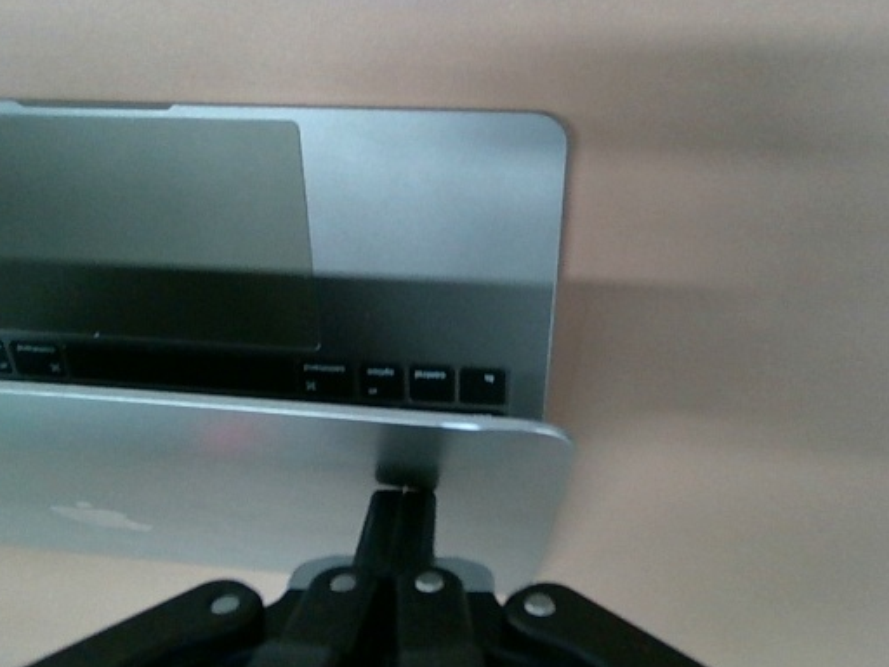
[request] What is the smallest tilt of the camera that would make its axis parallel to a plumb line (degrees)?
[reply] Approx. 31°
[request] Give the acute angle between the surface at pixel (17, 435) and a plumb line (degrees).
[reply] Approx. 68°
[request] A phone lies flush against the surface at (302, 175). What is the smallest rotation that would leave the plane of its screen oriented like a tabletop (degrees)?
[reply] Approx. 1°
